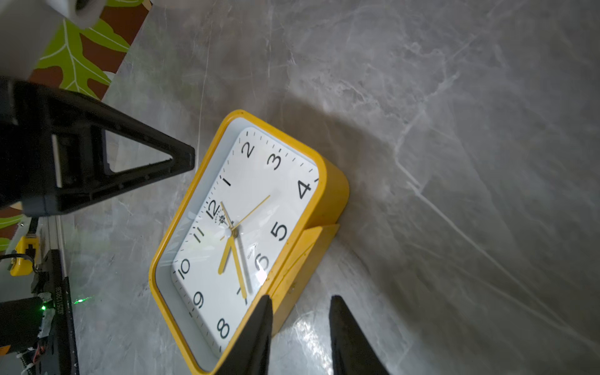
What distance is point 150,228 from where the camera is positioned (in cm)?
24.7

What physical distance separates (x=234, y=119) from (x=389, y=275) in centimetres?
13.9

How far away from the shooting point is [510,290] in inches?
3.93

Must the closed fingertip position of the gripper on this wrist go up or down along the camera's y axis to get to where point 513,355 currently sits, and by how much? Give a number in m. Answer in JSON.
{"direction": "down", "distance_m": 0.021}

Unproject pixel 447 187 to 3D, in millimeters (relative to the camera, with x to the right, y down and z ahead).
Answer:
(84, 0, 119)

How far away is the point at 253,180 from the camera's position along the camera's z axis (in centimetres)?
14.7

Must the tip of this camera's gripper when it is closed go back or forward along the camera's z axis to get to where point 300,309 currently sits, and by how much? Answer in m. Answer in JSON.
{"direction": "forward", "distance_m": 0.051}

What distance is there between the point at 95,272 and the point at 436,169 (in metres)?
0.418

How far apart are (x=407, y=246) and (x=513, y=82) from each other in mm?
100

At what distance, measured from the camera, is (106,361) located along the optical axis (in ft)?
0.799

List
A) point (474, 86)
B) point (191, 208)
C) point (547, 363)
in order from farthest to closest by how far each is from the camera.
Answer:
1. point (191, 208)
2. point (474, 86)
3. point (547, 363)

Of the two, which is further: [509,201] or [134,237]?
[134,237]

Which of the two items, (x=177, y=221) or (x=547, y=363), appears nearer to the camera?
(x=547, y=363)

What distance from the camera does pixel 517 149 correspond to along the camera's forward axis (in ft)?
0.353

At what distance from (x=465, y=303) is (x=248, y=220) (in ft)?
0.423

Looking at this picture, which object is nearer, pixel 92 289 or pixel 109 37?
pixel 92 289

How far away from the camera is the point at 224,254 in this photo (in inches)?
5.82

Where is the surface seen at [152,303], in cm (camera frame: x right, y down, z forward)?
(-15.5, 11.5, 22.2)

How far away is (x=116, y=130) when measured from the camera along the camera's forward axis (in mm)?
132

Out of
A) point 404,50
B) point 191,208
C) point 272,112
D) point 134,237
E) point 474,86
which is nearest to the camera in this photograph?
point 474,86

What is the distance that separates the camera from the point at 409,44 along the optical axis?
14.3 cm

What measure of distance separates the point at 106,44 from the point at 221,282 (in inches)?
19.98

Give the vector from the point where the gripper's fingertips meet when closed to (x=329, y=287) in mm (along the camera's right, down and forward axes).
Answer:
(20, 11, 44)

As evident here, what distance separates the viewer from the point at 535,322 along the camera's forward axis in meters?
0.094

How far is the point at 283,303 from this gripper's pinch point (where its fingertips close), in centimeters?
3.1

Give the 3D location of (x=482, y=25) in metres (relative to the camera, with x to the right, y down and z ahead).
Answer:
(0.109, -0.089, 0.124)

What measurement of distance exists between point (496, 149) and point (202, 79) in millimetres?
279
